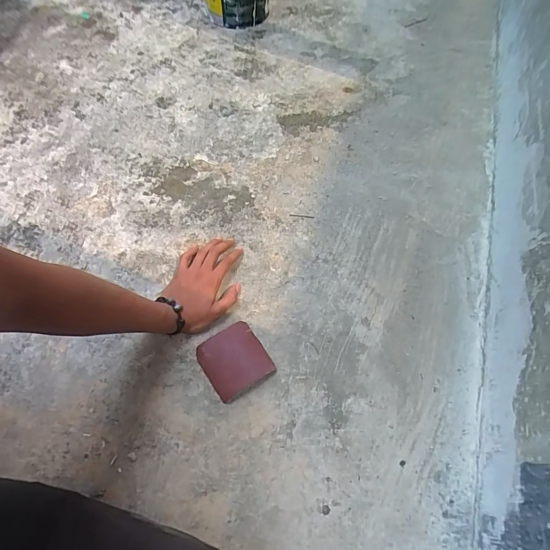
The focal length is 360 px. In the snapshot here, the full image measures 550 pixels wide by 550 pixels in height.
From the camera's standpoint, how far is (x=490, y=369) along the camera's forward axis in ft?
1.84

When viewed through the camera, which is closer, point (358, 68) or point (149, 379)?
point (149, 379)

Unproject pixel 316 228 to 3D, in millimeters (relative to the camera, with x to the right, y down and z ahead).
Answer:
(80, -91, 702)

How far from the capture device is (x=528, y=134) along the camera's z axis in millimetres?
659

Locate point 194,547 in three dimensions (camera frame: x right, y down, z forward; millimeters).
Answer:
(-90, 305, 405)

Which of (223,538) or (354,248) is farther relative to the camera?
(354,248)

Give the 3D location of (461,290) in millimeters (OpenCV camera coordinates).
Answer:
(336, 28, 652)

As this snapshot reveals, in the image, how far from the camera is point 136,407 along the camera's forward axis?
0.55m

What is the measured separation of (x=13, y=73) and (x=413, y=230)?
966 mm

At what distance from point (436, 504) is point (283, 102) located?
82.4 cm

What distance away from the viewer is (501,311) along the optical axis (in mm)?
570

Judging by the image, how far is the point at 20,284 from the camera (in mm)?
322

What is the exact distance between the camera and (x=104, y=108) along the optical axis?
2.627 feet

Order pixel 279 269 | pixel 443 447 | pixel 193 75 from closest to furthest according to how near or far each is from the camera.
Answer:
pixel 443 447 → pixel 279 269 → pixel 193 75

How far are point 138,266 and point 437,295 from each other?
1.756 ft

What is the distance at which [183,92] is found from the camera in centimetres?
83.1

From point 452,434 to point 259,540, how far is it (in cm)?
31.5

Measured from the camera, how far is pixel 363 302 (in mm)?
637

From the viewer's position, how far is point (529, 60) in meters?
0.74

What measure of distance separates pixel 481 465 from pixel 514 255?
0.33m

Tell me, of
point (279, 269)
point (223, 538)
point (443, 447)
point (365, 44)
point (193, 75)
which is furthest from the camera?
point (365, 44)

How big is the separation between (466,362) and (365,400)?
184mm

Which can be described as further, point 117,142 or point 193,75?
point 193,75
